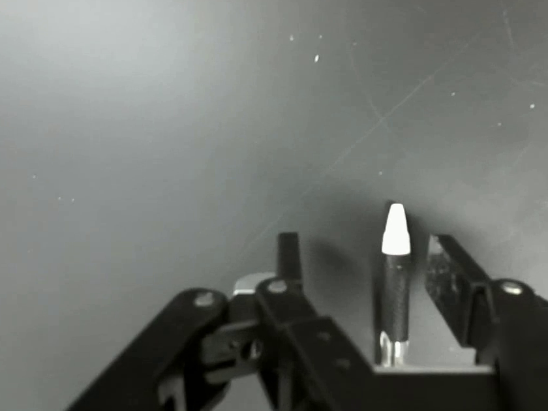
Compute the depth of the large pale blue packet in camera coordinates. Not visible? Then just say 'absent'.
absent
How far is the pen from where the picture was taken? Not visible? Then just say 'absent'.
About 7.6 inches
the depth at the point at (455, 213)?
About 7.6 inches
